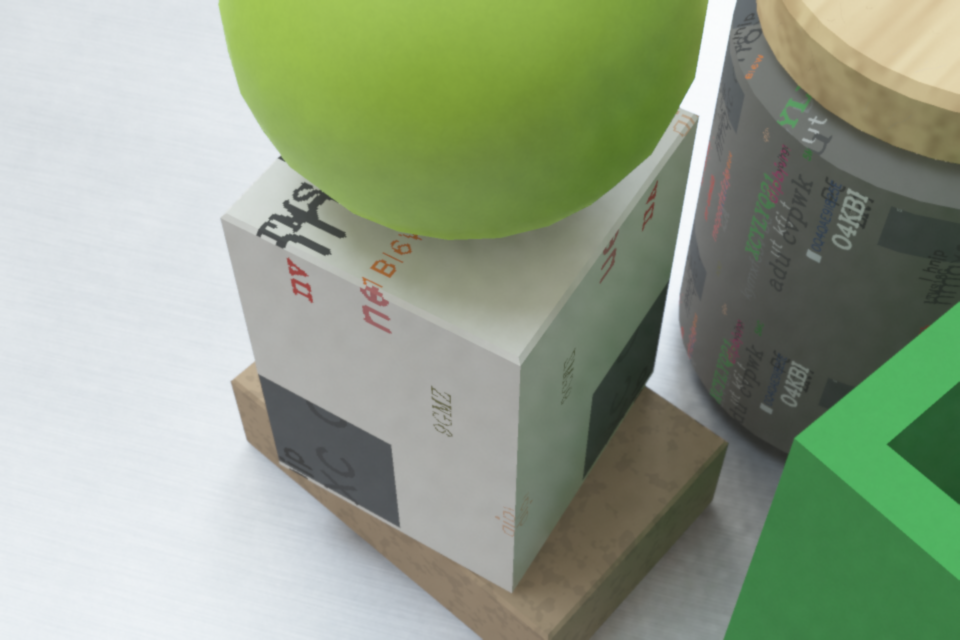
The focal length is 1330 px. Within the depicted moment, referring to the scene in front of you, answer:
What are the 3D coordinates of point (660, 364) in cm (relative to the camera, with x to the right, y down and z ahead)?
(4.3, 1.1, 32.1)

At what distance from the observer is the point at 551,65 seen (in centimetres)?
16.3

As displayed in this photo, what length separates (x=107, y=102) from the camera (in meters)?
0.375

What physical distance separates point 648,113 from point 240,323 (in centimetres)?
17.4

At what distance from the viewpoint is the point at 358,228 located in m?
0.209

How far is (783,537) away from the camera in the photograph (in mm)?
184

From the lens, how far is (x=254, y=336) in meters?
0.236

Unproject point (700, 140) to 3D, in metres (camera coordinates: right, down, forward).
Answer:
(0.060, -0.049, 0.365)

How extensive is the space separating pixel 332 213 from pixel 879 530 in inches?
3.80

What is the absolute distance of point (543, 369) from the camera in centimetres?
20.6

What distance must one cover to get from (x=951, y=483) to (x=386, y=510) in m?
0.105

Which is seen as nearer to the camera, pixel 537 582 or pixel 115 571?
pixel 537 582

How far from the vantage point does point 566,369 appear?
0.219m

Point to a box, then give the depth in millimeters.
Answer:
(456, 352), 202 millimeters

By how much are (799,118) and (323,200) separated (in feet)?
0.282

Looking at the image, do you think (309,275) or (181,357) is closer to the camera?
(309,275)

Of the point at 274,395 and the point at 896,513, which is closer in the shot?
the point at 896,513

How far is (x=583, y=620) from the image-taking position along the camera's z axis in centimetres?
26.4
